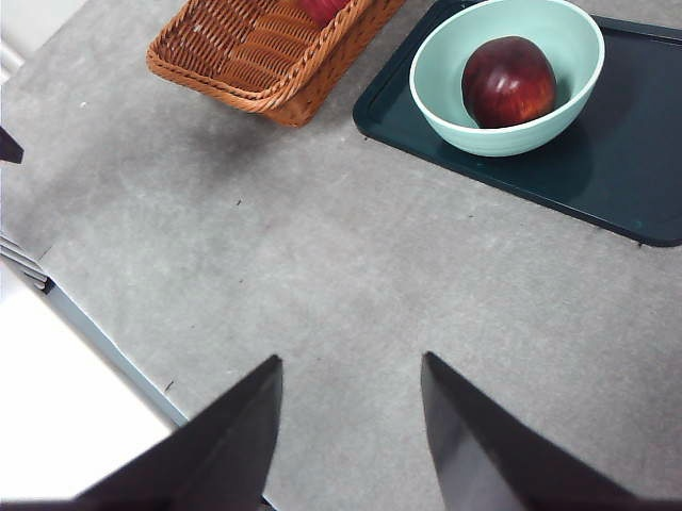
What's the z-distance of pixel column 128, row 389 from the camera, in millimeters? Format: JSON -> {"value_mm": 369}
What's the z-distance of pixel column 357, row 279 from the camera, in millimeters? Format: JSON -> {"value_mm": 342}
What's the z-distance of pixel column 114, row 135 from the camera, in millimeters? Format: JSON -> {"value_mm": 523}
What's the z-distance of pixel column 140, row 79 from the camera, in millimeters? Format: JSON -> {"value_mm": 557}
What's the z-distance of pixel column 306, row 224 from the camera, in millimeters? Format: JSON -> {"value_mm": 381}
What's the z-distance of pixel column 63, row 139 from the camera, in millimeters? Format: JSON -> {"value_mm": 552}
